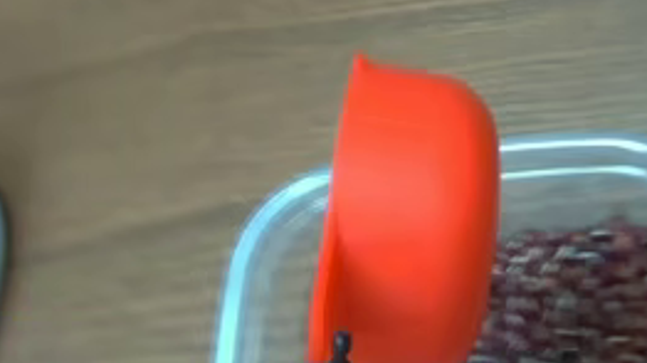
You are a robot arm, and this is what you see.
Camera distance of the spot at (124, 322)? A rough figure will do. Write numbers in words.
Three hundred seventy-seven millimetres
Camera distance of the spot at (633, 58)? A rough figure will do. Write numbers in words.
Three hundred twenty-one millimetres
Camera distance of the spot at (537, 332)? A rough figure will do. Write numbers in words.
Two hundred sixty-four millimetres
